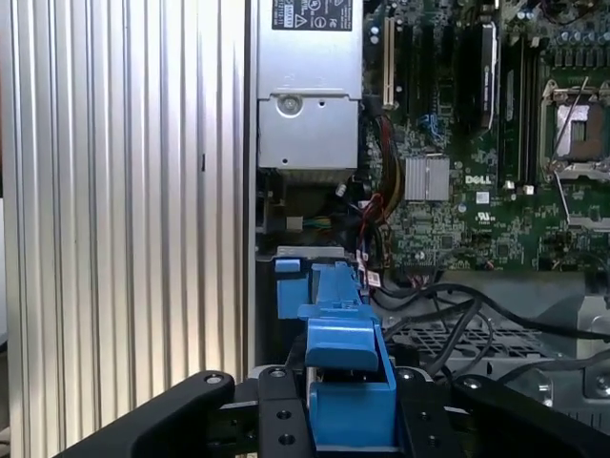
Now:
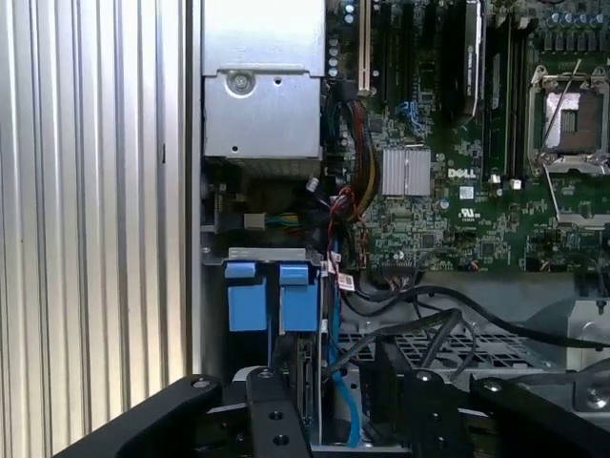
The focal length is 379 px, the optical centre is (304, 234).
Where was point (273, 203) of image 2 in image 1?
[304, 207]
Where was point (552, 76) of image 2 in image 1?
[562, 90]
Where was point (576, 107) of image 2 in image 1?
[585, 118]
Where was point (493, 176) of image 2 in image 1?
[507, 182]
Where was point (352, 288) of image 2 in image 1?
[378, 285]
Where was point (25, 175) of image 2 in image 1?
[80, 182]
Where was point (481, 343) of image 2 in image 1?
[497, 336]
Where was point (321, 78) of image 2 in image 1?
[359, 100]
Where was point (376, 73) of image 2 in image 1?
[399, 89]
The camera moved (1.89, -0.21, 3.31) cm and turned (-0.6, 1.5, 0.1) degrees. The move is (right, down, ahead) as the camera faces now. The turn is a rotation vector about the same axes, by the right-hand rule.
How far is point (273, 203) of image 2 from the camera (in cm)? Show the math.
Match in image 1: (304, 207)
Lens distortion: small
Without the rotation = (304, 207) rotated by (0.6, -1.5, -0.1) degrees = (294, 203)
Shift in x = 294 − 273 = 21 px
Pixels from centre = 294 − 304 = -10 px
Depth = (focal length × move right − pixels from centre × move ahead) ÷ shift = (379 × 1.89 − (-10) × 3.31) ÷ 21 = (716.31 − (-33.1)) ÷ 21 = 749.41 ÷ 21 = 35.7 cm
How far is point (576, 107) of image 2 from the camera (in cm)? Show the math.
Match in image 1: (585, 118)
Lens distortion: small
Without the rotation = (585, 118) rotated by (0.6, -1.5, -0.1) degrees = (571, 115)
Shift in y = 115 − 107 = 8 px, too small to triangulate
Depth by eye ≈ 35.2 cm
